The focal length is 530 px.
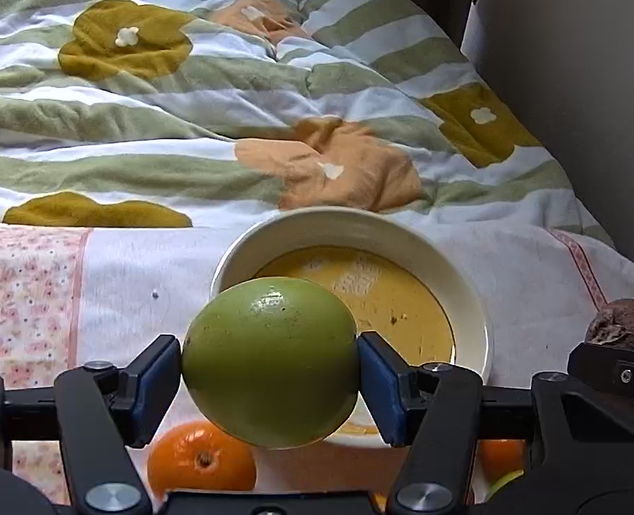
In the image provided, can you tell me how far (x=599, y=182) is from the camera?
3.387 ft

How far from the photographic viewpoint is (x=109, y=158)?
0.71 m

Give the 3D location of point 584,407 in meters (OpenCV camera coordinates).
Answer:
(0.052, 0.029, 0.090)

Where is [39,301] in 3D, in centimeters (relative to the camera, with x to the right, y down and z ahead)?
(-19.7, 3.4, 34.0)

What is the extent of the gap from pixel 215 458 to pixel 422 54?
101.2 centimetres

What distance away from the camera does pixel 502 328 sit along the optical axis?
415 millimetres

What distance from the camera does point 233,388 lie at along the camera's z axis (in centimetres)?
13.3

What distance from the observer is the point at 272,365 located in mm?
131

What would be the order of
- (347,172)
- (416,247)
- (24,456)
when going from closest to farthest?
(24,456) < (416,247) < (347,172)

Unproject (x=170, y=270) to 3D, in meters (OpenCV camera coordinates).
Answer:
(-0.110, 0.010, 0.386)

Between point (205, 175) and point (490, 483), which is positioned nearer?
point (490, 483)

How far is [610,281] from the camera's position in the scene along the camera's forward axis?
47.3cm

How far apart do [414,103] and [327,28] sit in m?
0.35

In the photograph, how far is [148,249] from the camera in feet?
1.31

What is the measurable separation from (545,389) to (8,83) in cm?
95.2

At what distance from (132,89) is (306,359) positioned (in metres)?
0.81

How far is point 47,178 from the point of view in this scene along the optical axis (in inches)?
26.68

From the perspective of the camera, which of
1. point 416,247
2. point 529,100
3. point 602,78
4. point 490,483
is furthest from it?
point 529,100

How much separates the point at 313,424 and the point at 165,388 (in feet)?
0.13

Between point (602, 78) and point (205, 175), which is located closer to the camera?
point (205, 175)

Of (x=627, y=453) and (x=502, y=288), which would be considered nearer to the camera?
(x=627, y=453)

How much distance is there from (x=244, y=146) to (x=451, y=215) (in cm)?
32.7

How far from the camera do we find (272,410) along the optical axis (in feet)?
0.43
